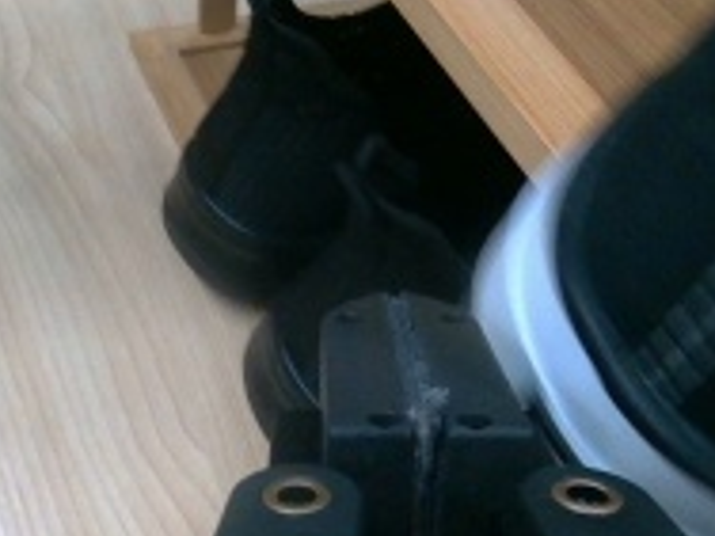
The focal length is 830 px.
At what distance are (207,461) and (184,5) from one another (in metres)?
0.283

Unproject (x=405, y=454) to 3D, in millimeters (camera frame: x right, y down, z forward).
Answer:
(5, 19, 82)

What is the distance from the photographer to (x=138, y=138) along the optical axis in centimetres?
40.5

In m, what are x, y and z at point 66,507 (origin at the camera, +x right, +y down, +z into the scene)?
(-0.105, 0.086, 0.286)

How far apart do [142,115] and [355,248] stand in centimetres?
19.0

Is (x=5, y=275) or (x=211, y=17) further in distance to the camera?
(x=211, y=17)

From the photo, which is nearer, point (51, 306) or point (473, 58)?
point (473, 58)

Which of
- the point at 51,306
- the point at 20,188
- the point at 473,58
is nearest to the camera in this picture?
the point at 473,58

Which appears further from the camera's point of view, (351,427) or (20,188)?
(20,188)

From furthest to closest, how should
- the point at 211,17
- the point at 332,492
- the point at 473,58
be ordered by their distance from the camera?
1. the point at 211,17
2. the point at 473,58
3. the point at 332,492

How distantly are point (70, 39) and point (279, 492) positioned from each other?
16.53 inches

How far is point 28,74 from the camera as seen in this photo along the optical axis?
420mm

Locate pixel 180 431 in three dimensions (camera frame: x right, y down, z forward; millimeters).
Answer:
(-69, 63, 313)

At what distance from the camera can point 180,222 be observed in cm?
32.8

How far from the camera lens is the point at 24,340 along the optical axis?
1.067 ft

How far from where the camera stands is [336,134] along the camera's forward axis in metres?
0.289

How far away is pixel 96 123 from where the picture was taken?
1.336 feet

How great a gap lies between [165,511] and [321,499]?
9.42 inches

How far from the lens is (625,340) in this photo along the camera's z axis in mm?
130

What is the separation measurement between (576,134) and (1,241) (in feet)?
0.894

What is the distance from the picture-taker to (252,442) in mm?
315

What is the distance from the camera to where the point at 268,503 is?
7.2 centimetres

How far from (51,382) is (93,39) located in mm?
212
